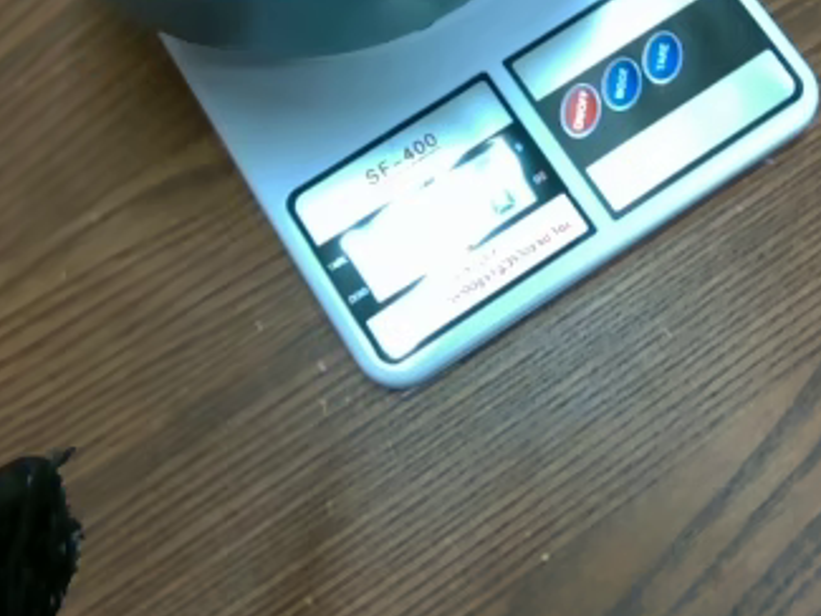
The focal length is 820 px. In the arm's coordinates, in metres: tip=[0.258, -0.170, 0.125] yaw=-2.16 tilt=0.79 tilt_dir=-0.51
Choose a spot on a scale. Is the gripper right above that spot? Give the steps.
Scale: at (466, 155)
Where the gripper would land: (509, 505)
Error right in the picture ≈ -0.011 m
Error up in the picture ≈ 0.092 m
Picture right, in the arm's axes = (cos(yaw), sin(yaw)) = (cos(-2.16), sin(-2.16)) = (-0.556, -0.831)
Picture up, in the arm's axes = (-sin(yaw), cos(yaw)) = (0.831, -0.556)
Move = error right × picture right + error up × picture up = -0.011 × (-0.556, -0.831) + 0.092 × (0.831, -0.556) = (0.083, -0.042) m
Goal = tip + move = (0.258, -0.170) + (0.083, -0.042) = (0.341, -0.212) m
Length of the move = √(0.083² + (-0.042)²) = 0.093 m
Lined up (within 0.02 m)? 0.093 ≥ 0.02, so no
